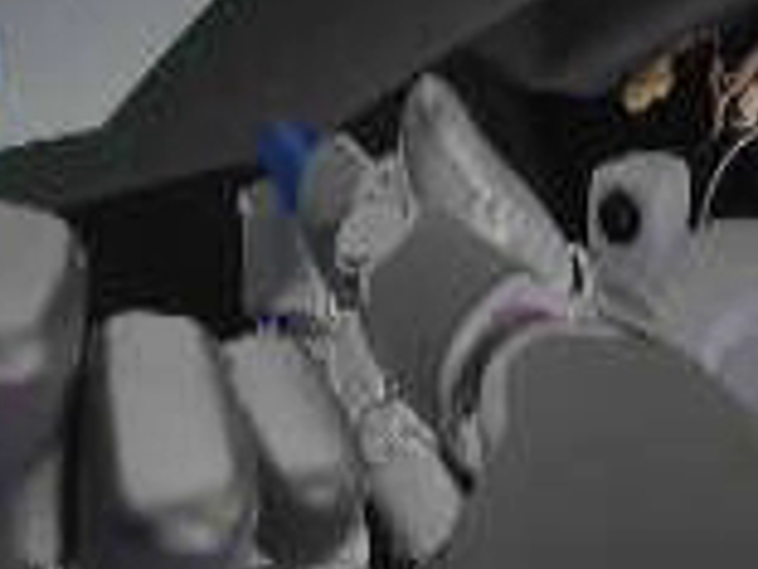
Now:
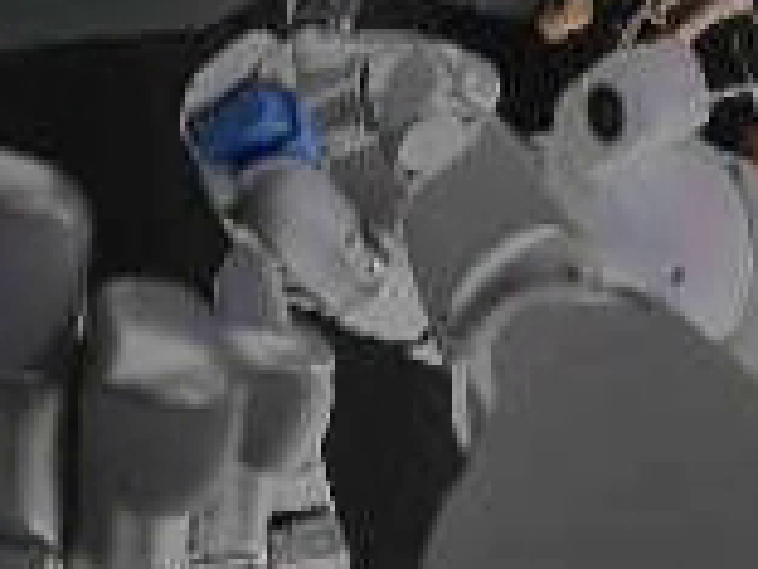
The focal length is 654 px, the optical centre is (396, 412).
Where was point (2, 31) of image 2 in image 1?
[112, 181]
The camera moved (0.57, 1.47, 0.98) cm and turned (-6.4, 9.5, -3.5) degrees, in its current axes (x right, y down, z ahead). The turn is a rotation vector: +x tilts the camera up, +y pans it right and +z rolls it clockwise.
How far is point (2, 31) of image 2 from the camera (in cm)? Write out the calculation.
In image 1: (112, 181)
Lens distortion: too large to triangulate
Estimated depth ≈ 39.2 cm
